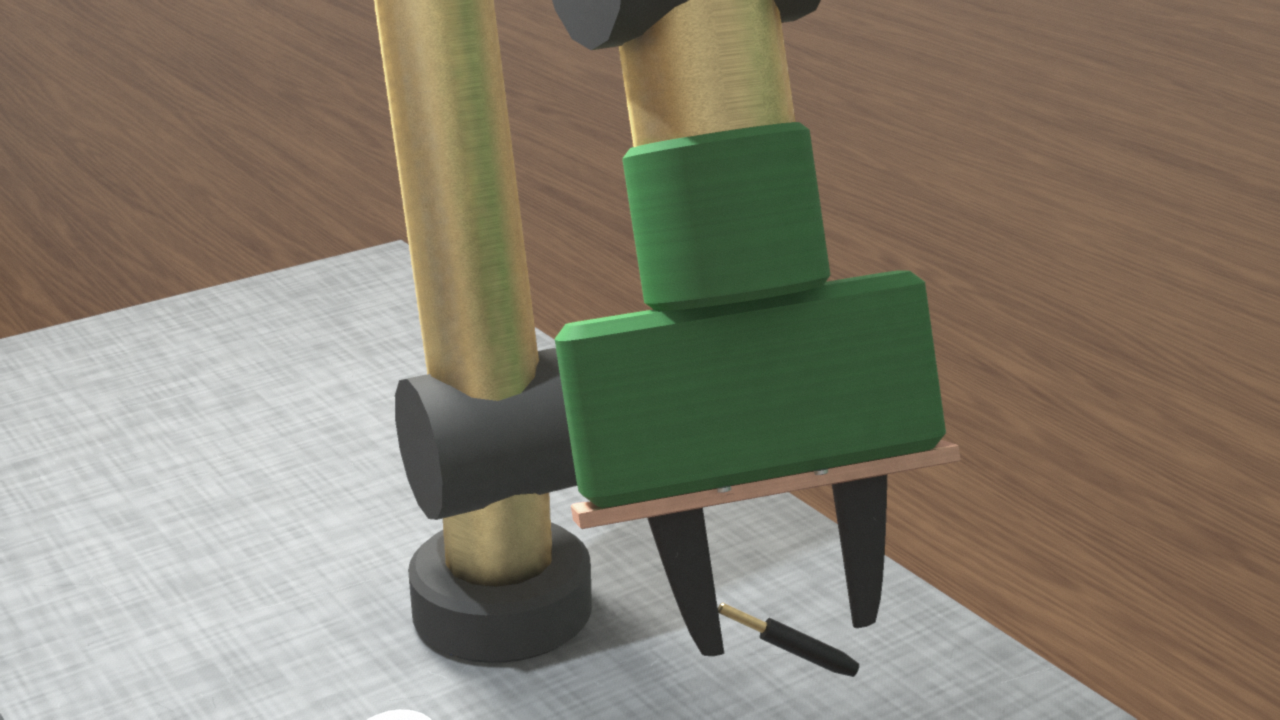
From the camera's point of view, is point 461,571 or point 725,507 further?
point 725,507

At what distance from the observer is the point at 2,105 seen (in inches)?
159.19

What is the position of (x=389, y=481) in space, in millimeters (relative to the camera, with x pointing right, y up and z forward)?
(-149, -72, 1062)

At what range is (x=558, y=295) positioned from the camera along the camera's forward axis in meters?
3.027

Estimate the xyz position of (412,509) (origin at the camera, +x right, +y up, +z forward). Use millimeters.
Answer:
(-131, -86, 1032)

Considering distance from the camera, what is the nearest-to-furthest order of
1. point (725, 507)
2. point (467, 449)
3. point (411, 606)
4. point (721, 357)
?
point (721, 357)
point (467, 449)
point (411, 606)
point (725, 507)

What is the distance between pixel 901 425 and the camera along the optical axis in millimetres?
604

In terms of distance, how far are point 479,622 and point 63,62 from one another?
381.0 centimetres

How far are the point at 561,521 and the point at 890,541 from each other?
134.0 centimetres

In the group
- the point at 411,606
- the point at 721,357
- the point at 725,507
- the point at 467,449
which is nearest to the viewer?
the point at 721,357

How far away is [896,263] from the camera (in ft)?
10.267

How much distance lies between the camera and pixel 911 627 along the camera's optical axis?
91.7 cm

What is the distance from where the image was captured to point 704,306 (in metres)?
0.582

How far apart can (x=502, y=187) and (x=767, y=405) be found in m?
0.284

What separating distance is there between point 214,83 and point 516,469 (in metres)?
3.512

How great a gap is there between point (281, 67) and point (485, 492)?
11.789 feet

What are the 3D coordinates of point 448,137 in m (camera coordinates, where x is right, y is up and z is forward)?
(-0.088, 0.102, 0.823)

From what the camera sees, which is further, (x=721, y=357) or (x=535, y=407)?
(x=535, y=407)

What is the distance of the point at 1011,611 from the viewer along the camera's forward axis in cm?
215.0

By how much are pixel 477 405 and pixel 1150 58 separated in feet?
12.115

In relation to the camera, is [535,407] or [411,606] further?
[411,606]

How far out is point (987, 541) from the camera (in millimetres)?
2295

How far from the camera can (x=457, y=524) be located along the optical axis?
886 mm
